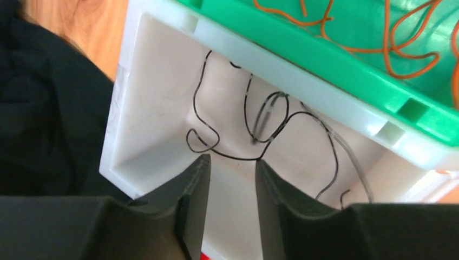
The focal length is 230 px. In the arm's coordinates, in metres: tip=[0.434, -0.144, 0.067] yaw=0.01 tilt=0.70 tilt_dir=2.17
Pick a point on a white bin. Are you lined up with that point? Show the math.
White bin: pixel (169, 38)
Going straight down, the gripper lands at: (257, 140)
Offset right in the picture ~ -0.030 m
Offset up in the picture ~ 0.073 m
Picture right, in the arm's axes = (cos(yaw), sin(yaw)) = (cos(0.01), sin(0.01)) = (1.000, 0.010)
Picture up, in the arm's axes = (-sin(yaw), cos(yaw)) = (-0.010, 1.000)
Move = offset right * picture right + offset up * picture up = -0.030 * (1.000, 0.010) + 0.073 * (-0.010, 1.000) = (-0.031, 0.073) m
Target = tip + move = (0.434, -0.144) + (-0.031, 0.073) = (0.403, -0.071) m
Distance to move = sqrt((-0.031)**2 + 0.073**2) = 0.079 m
Lined up (within 0.02 m)? 0.079 >= 0.02, so no
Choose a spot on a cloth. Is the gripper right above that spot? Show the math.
Cloth: pixel (56, 88)
Going straight down, the gripper lands at: (257, 140)
Offset right in the picture ~ -0.215 m
Offset up in the picture ~ 0.032 m
Picture right, in the arm's axes = (cos(yaw), sin(yaw)) = (cos(0.01), sin(0.01)) = (1.000, 0.010)
Picture up, in the arm's axes = (-sin(yaw), cos(yaw)) = (-0.010, 1.000)
Move = offset right * picture right + offset up * picture up = -0.215 * (1.000, 0.010) + 0.032 * (-0.010, 1.000) = (-0.215, 0.030) m
Target = tip + move = (0.434, -0.144) + (-0.215, 0.030) = (0.219, -0.114) m
Distance to move = sqrt((-0.215)**2 + 0.030**2) = 0.217 m
Lined up (within 0.02 m)? 0.217 >= 0.02, so no
